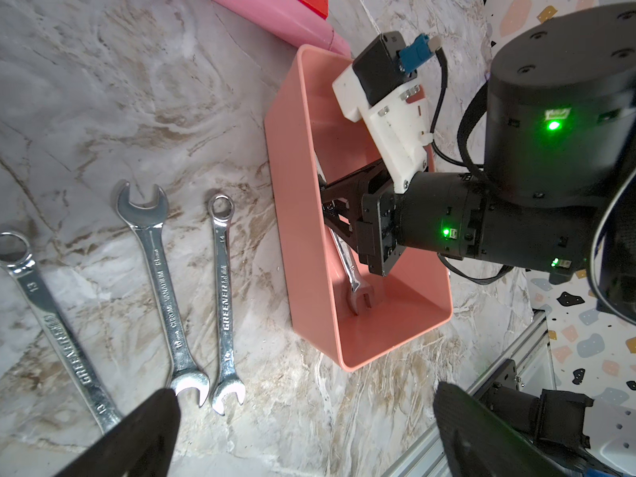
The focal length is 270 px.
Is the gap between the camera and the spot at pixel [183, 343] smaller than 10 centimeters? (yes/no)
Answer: No.
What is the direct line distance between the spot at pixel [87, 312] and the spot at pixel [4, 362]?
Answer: 4.6 centimeters or so.
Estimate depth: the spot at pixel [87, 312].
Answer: Roughly 17.8 centimeters from the viewpoint.
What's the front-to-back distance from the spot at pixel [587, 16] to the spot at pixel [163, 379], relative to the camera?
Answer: The spot at pixel [163, 379] is 7.8 centimeters farther back.
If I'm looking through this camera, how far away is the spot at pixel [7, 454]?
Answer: Somewhere near 14.9 centimeters.
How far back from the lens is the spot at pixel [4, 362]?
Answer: Looks like 15.2 centimeters.
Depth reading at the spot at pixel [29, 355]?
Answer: Looks like 15.9 centimeters.
